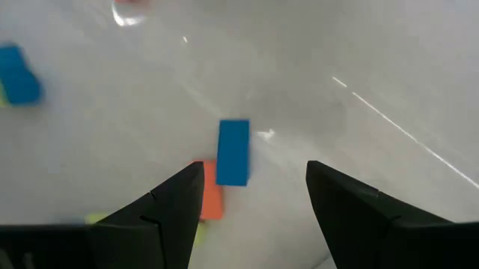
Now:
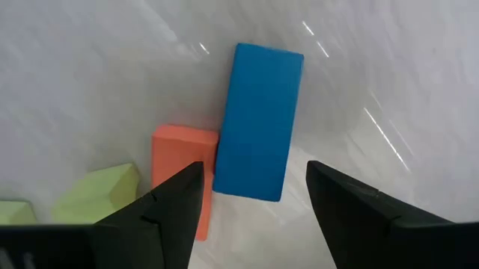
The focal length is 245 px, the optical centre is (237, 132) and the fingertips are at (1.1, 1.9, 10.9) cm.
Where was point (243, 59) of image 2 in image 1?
[223, 125]
